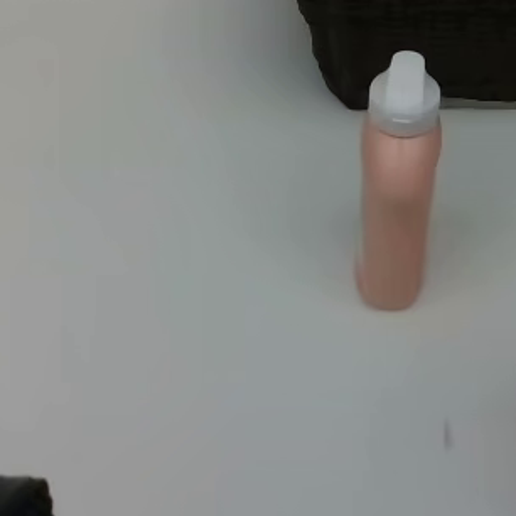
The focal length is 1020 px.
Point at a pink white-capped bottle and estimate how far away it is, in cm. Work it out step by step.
Location: (403, 130)
Edges: (363, 179), (434, 182)
Span in the image = sqrt((434 - 363)**2 + (182 - 179)**2) = 71 px
True span ~ 2.9 cm
Depth = focal length * true span / span in the image = 1020 * 2.9 / 71 = 41.7 cm
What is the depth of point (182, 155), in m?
0.529
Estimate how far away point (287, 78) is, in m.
0.570
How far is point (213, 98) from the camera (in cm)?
55.8
